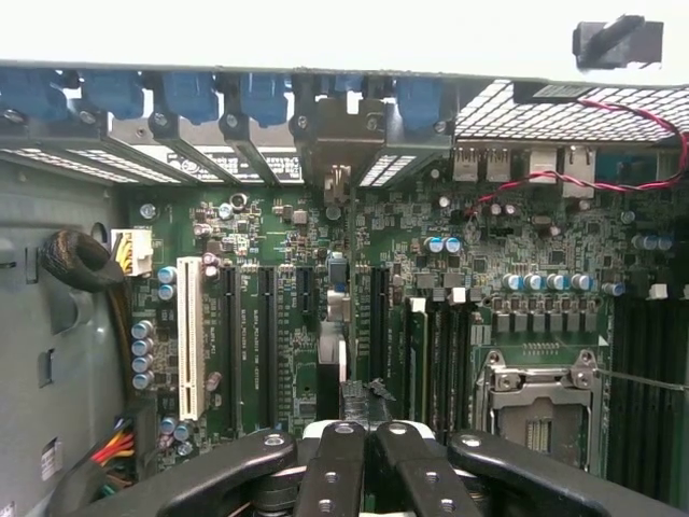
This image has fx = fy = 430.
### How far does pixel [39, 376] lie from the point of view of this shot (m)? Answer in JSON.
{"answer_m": 0.167}

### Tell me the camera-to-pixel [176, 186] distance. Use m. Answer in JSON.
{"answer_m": 0.228}

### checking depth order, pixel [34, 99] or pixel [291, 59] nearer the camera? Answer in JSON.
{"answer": "pixel [291, 59]"}

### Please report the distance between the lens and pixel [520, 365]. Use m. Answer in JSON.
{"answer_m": 0.244}

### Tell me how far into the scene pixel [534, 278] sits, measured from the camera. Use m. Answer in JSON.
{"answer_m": 0.236}

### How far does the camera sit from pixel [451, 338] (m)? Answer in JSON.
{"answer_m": 0.237}

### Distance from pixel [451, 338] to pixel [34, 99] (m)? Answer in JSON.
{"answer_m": 0.208}

